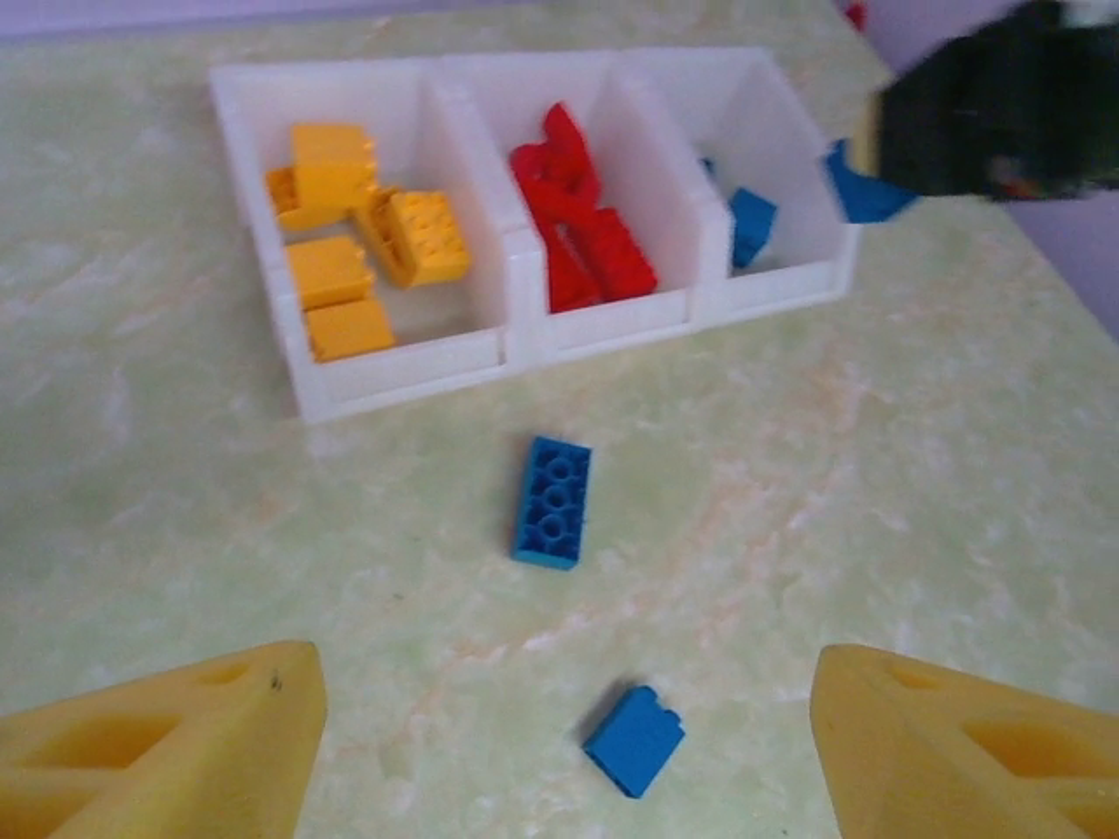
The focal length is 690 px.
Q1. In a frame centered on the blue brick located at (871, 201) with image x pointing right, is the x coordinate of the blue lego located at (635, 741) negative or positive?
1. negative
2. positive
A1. 1

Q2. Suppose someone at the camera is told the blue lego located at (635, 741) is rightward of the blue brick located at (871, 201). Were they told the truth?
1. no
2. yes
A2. 1

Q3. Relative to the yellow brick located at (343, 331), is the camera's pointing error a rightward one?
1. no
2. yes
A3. 2

